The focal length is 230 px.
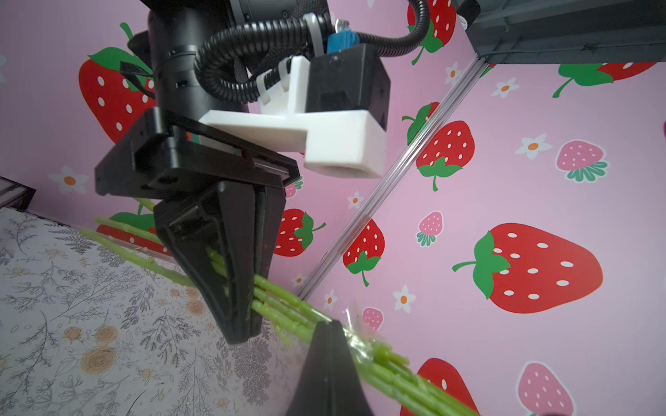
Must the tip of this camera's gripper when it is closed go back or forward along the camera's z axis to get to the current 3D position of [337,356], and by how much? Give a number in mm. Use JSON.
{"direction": "back", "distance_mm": 22}

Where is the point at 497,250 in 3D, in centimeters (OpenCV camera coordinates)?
(35.7, 9.2, 49.4)

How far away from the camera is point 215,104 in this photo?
0.137 m

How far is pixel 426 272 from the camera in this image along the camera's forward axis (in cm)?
58.5

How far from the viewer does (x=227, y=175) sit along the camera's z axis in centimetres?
11.1

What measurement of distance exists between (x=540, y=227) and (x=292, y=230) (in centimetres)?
60.9

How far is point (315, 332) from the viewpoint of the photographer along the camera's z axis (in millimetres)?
86

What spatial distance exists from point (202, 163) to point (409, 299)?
0.597 m

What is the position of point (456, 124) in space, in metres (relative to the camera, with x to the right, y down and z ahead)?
(0.391, -0.230, 0.719)

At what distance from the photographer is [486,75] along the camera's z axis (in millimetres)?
715

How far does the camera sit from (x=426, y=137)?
761mm

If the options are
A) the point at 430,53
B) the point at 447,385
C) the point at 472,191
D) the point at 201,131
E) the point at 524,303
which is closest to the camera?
the point at 201,131

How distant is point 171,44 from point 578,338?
1.975 ft

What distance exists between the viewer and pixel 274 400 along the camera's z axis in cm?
47.4

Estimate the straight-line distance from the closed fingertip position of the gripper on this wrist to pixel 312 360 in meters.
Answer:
0.024

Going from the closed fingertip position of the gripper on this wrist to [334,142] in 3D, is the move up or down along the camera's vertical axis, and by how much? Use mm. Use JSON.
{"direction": "up", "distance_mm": 73}

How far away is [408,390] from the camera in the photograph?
0.081m

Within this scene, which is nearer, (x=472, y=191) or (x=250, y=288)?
(x=250, y=288)

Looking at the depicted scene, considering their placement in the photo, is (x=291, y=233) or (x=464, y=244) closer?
(x=464, y=244)

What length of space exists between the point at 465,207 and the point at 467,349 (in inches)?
11.70

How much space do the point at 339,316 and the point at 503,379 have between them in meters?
0.421

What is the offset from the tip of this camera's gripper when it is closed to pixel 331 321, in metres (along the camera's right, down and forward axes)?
(0.000, -0.007, -0.002)

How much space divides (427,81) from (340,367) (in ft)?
2.631

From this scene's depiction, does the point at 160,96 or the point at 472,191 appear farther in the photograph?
the point at 472,191

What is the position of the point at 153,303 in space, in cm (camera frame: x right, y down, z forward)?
(-35.3, 18.7, 46.7)

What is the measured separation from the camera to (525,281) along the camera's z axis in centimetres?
44.0

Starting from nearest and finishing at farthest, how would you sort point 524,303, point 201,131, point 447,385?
point 201,131 → point 524,303 → point 447,385
